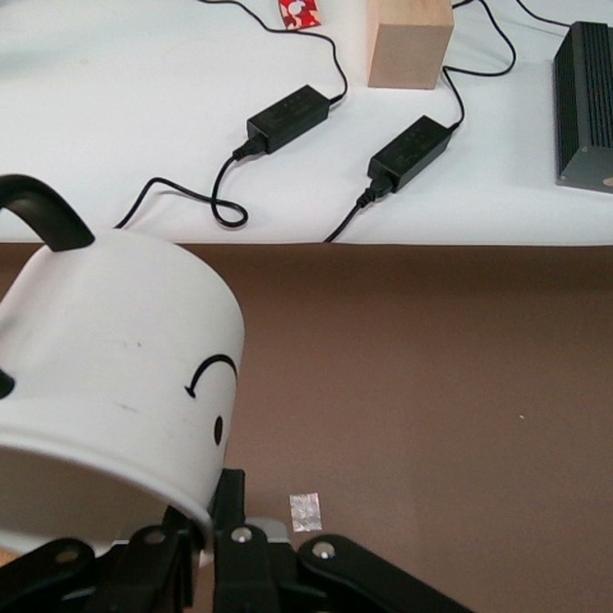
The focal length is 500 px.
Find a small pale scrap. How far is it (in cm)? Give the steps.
Location: (305, 510)
Opposite edges: (304, 495), (307, 530)
Size in the image = √((307 - 304)² + (530 - 495)²) = 35 px
Real size ≈ 2.8 cm
Distance from the camera = focal length · real size / size in the image = 500 · 2.8 / 35 = 40.0 cm
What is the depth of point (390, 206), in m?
0.598
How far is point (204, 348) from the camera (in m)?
0.145
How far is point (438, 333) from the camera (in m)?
0.498
